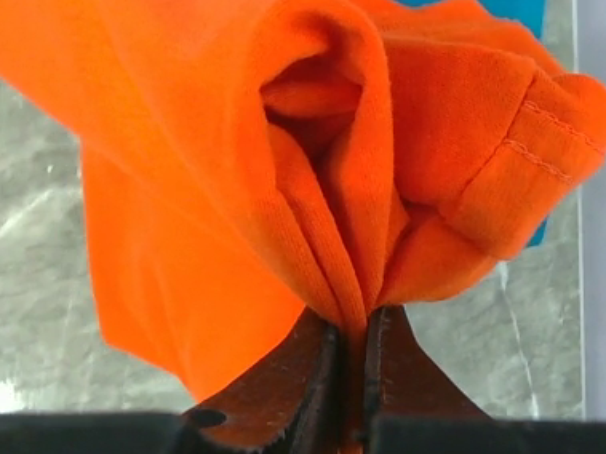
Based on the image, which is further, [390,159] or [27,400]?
[27,400]

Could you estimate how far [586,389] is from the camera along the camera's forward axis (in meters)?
0.419

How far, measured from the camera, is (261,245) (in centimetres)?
11.9

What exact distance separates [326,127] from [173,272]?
0.091 metres

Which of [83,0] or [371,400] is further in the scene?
[83,0]

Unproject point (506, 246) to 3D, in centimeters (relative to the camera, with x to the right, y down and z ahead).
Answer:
(4.5, 0.4, 13.6)

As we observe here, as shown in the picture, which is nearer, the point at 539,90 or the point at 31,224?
the point at 539,90

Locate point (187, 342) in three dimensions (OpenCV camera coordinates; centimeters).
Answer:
(-3.6, 3.7, 20.4)

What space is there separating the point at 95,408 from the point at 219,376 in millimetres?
177

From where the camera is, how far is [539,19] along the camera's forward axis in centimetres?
32.8

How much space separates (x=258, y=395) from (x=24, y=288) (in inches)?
10.63

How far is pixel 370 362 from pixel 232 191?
0.042 metres

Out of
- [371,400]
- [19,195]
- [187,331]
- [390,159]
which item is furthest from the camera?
[19,195]

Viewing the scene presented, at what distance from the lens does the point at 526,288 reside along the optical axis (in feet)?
1.286

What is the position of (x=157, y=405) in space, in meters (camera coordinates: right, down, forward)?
(-0.076, 0.095, 0.346)

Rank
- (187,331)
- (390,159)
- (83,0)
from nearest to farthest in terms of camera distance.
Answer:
(390,159), (83,0), (187,331)

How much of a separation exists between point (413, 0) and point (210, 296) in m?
0.205

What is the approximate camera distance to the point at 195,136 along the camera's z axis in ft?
0.401

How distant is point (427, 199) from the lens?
5.36 inches

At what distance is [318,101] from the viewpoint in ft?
0.421

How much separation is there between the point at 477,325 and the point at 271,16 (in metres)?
0.312

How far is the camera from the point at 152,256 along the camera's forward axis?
0.214m

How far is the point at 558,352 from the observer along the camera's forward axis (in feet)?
1.333
